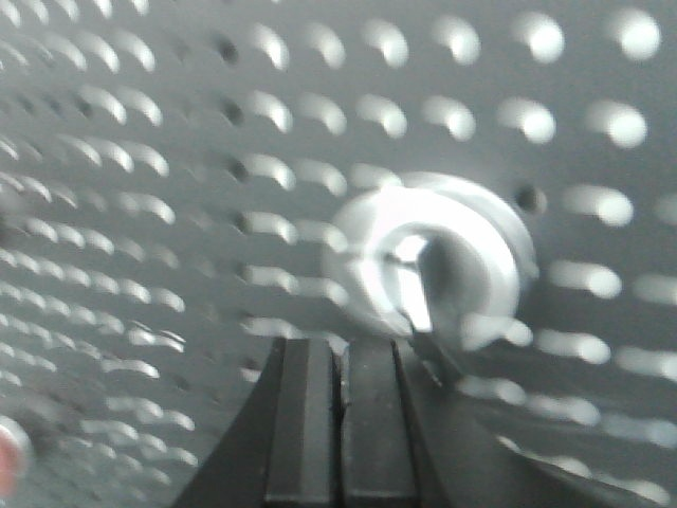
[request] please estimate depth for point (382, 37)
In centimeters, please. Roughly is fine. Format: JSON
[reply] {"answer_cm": 13}
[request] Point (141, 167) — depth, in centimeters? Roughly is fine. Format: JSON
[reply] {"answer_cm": 17}
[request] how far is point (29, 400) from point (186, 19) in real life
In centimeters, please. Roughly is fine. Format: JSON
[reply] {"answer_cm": 19}
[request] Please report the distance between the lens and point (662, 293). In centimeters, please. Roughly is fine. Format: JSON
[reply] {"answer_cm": 12}
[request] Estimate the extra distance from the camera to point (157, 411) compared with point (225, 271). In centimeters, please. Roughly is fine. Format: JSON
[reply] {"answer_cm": 4}
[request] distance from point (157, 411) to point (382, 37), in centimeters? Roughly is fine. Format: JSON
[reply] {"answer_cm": 16}
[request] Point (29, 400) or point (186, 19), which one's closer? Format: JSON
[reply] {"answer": "point (186, 19)"}
